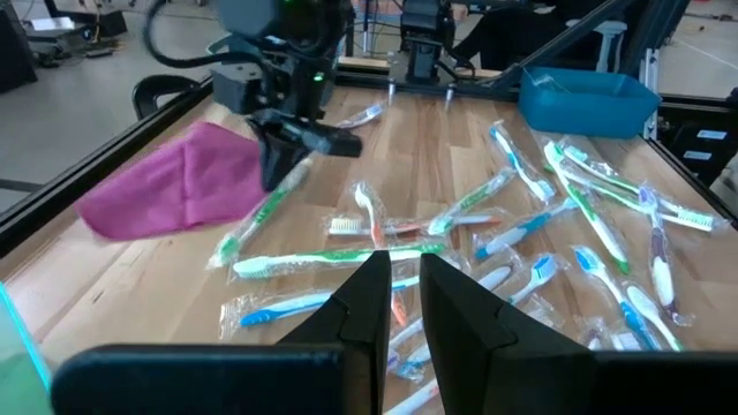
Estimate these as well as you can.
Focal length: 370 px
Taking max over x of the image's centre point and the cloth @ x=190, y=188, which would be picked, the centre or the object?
The centre
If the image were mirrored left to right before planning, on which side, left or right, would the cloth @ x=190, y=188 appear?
Right
